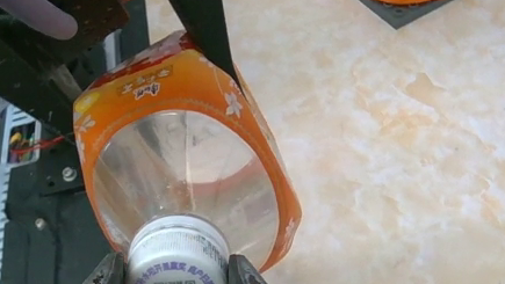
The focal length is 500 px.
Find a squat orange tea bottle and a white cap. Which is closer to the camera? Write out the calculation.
Squat orange tea bottle: pixel (194, 202), depth: about 17.5 cm
White cap: pixel (177, 253), depth: about 13.8 cm
Comparison: 13.8 < 17.5
Answer: white cap
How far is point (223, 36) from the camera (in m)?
0.197
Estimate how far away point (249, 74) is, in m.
0.502
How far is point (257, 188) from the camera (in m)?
0.181
